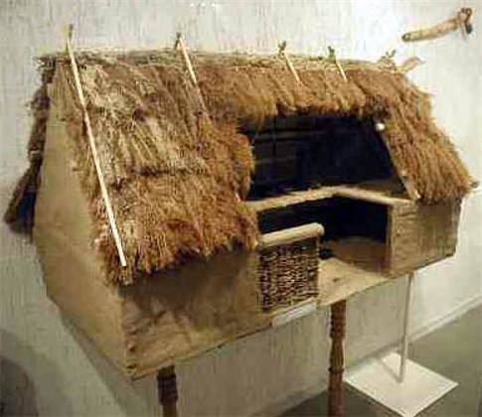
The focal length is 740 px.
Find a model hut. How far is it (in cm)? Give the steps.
Pixel: (230, 194)
Opposite edges: (7, 217), (460, 166)
Size in pixels = sqrt((460 - 7)^2 + (217 - 166)^2) = 456 px
True size: about 109.2 cm
Depth = focal length * true size / size in pixels = 740 * 109.2 / 456 = 177.2 cm
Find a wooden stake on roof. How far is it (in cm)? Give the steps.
Pixel: (93, 147)
Opposite edges: (66, 28), (123, 266)
Size in pixels = sqrt((123 - 66)^2 + (266 - 28)^2) = 245 px
True size: about 52.1 cm
Depth = focal length * true size / size in pixels = 740 * 52.1 / 245 = 157.4 cm
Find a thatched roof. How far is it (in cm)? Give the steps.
Pixel: (207, 147)
Opposite edges: (32, 159), (433, 123)
Size in pixels = sqrt((433 - 32)^2 + (159 - 123)^2) = 403 px
True size: about 92.5 cm
Depth = focal length * true size / size in pixels = 740 * 92.5 / 403 = 169.9 cm
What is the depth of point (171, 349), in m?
1.65
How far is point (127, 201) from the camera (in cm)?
158.2
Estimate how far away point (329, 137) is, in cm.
243.8
